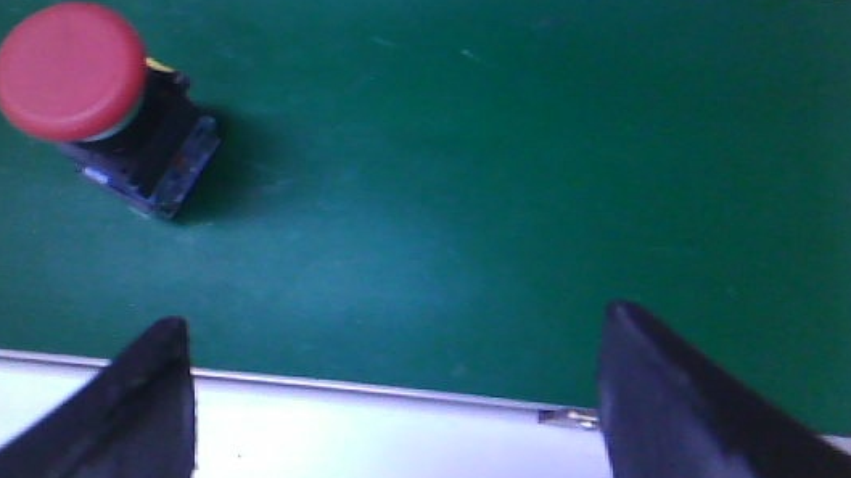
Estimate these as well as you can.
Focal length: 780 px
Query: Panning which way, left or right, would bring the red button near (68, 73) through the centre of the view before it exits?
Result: Left.
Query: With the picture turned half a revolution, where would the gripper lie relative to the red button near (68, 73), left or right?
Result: Left.
